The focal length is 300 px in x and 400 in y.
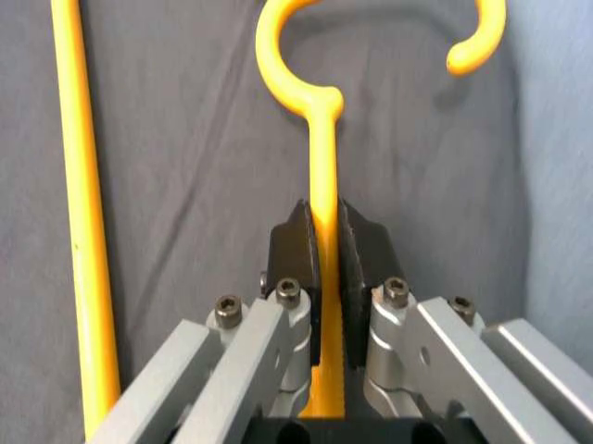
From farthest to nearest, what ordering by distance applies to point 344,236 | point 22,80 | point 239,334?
1. point 22,80
2. point 344,236
3. point 239,334

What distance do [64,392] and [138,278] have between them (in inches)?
1.86

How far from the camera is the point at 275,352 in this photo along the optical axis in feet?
0.244

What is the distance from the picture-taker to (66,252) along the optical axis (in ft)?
0.472

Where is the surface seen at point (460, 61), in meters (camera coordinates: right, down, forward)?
(0.085, -0.063, 0.153)

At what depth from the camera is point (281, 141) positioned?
166 mm

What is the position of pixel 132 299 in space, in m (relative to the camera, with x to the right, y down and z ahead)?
(-0.078, 0.027, 0.144)

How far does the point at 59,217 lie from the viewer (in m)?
0.147

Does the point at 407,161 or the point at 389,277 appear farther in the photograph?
the point at 407,161

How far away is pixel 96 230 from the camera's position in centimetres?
14.0

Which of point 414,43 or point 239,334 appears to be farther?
point 414,43

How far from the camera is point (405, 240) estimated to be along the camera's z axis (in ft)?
0.526

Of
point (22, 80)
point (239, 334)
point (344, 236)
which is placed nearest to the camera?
point (239, 334)

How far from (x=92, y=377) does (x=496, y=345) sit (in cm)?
14.0

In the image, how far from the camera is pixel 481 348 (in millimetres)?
65

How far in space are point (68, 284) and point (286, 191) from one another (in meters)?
0.111

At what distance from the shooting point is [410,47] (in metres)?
0.189

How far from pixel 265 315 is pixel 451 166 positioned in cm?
14.5

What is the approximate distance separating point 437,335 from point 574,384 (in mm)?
26

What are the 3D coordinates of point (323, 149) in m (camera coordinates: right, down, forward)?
(0.013, -0.025, 0.132)

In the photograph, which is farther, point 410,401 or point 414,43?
point 414,43

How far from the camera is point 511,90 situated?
0.191 m

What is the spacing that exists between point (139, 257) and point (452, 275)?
0.161 meters
